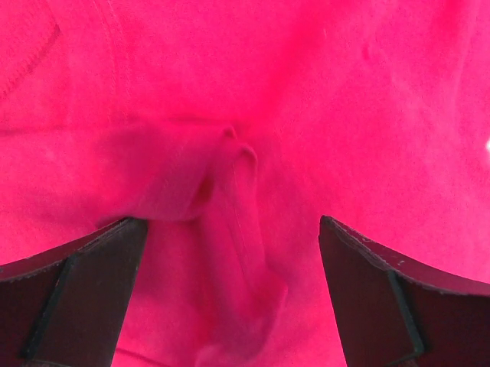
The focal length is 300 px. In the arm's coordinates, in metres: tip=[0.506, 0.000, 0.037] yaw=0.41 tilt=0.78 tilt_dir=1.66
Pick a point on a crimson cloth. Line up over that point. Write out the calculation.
Crimson cloth: at (227, 122)
Spot straight below the gripper: (225, 214)
Error right in the image ≈ 0.001 m
Error up in the image ≈ 0.049 m
Image right, in the arm's axes = (cos(yaw), sin(yaw)) = (cos(0.41), sin(0.41)) = (0.917, 0.399)
Image up, in the arm's axes = (-sin(yaw), cos(yaw)) = (-0.399, 0.917)
Move = error right × image right + error up × image up = 0.001 × (0.917, 0.399) + 0.049 × (-0.399, 0.917) = (-0.019, 0.045) m
Goal = tip + move = (0.506, 0.000) + (-0.019, 0.045) = (0.487, 0.045) m
Length of the move = √((-0.019)² + 0.045²) = 0.049 m
Lined up to begin with (within 0.02 m)? 0.049 ≥ 0.02, so no
